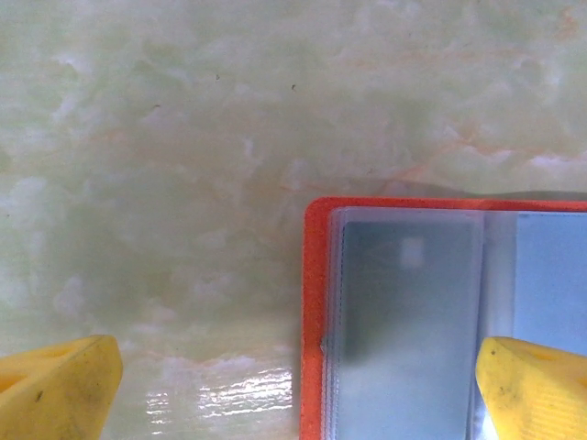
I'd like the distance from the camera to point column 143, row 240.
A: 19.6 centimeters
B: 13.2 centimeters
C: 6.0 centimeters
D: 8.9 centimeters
B

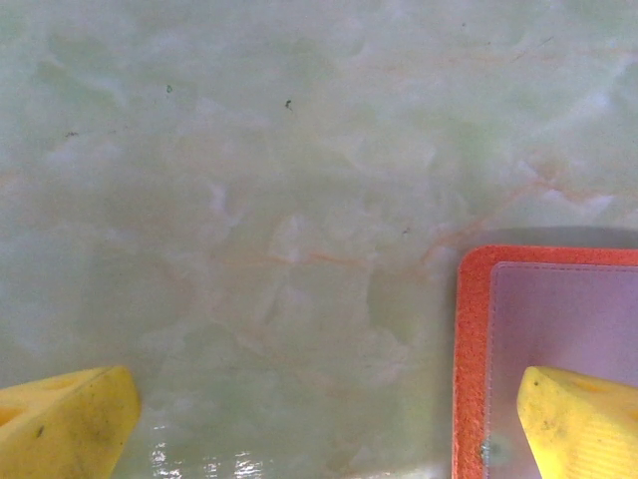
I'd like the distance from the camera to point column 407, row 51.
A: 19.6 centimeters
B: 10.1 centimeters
B

